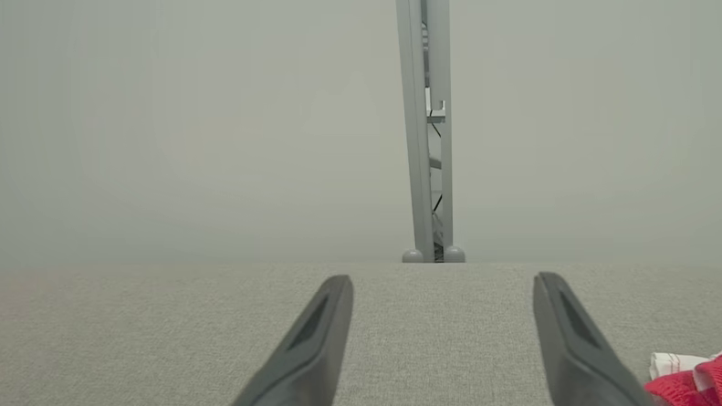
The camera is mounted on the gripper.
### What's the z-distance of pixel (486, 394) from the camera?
About 30.0 cm.

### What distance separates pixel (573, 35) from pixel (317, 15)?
They're about 37.9 cm apart.

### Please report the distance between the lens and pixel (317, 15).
About 70.8 cm.

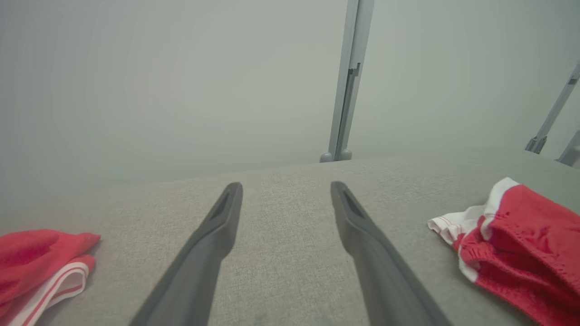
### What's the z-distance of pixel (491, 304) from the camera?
About 17.7 cm.

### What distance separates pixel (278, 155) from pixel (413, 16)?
They're about 52.0 cm apart.

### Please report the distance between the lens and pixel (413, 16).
About 57.2 cm.

